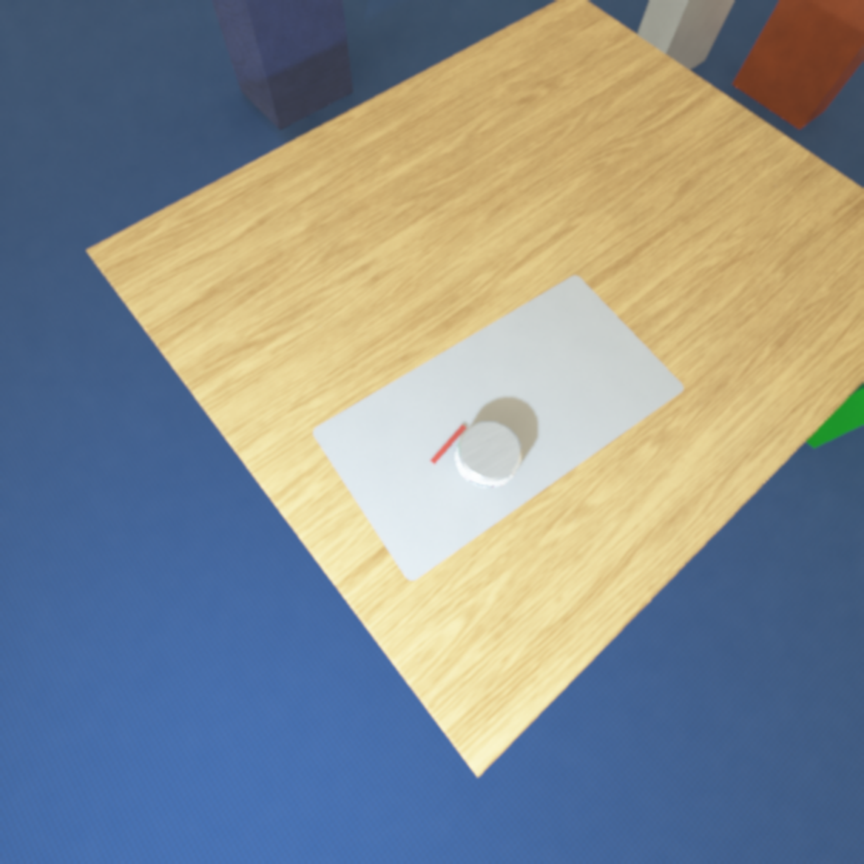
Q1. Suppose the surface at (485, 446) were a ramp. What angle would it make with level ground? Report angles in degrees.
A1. 0 degrees

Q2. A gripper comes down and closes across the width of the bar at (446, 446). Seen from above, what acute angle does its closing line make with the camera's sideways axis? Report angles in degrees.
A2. 36 degrees

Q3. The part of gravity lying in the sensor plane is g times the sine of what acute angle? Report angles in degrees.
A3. 22 degrees

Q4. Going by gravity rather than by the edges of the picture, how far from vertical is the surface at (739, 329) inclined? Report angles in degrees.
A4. 90 degrees

